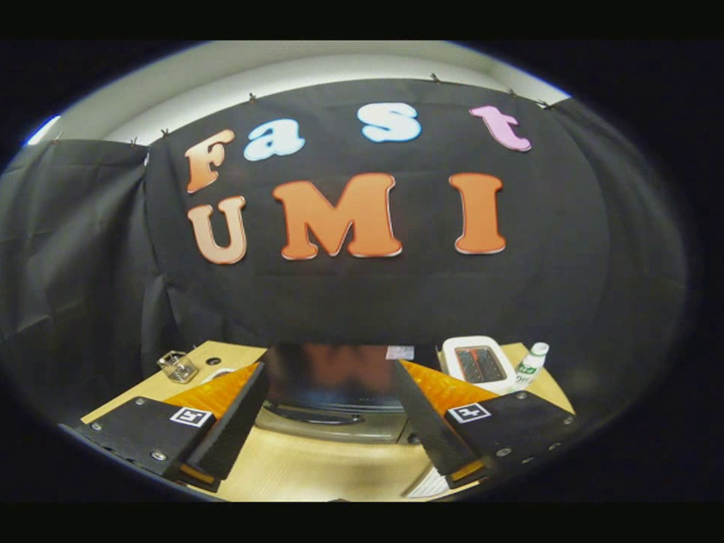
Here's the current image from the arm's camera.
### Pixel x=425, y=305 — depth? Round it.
Approximately 70 cm

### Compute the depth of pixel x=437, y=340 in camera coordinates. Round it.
Approximately 73 cm

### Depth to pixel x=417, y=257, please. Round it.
Approximately 67 cm

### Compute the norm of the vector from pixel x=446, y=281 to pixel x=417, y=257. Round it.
Approximately 12 cm

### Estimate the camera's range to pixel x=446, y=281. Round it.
Approximately 68 cm

